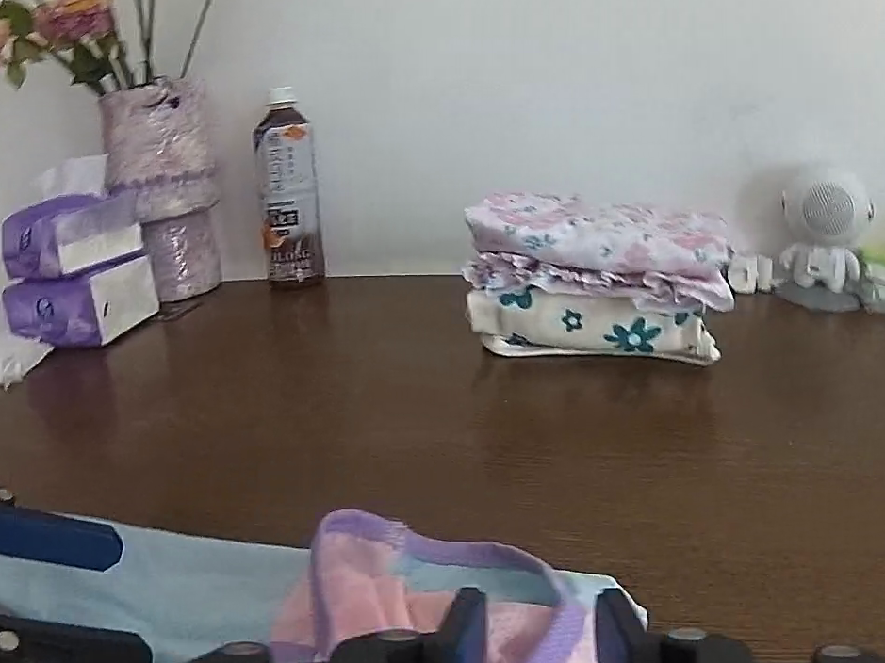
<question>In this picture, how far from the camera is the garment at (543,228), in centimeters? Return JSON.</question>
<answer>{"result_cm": 44.7}</answer>
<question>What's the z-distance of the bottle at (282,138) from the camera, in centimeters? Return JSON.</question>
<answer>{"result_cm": 62.2}</answer>
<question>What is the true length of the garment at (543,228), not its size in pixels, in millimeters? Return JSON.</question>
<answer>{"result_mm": 173}</answer>
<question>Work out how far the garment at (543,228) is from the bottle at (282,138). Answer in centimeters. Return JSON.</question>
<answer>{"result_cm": 34.9}</answer>
